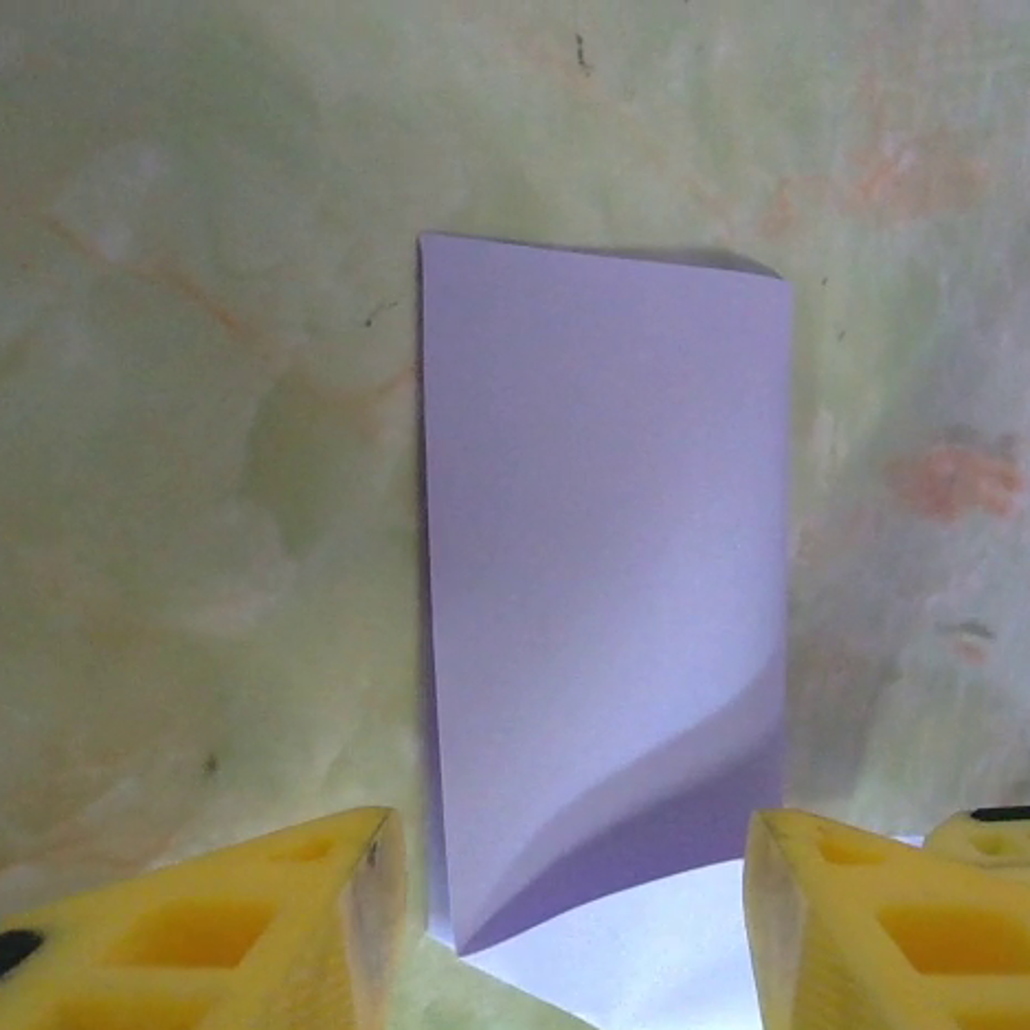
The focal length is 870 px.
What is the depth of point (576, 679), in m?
0.14
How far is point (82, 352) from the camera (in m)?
0.08
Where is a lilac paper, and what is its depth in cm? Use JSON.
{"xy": [605, 394], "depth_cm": 13.8}
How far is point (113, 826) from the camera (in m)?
0.09
